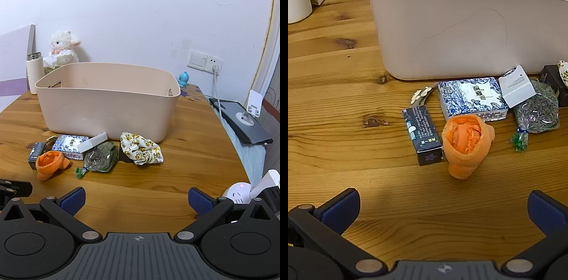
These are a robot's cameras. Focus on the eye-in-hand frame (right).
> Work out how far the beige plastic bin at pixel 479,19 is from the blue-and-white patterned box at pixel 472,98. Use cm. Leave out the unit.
7.7
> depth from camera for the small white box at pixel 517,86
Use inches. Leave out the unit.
9.3
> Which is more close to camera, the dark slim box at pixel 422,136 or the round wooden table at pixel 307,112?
dark slim box
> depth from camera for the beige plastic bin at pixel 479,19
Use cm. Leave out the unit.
22.1
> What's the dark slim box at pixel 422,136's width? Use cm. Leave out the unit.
2.4
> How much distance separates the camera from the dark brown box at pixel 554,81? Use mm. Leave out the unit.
265
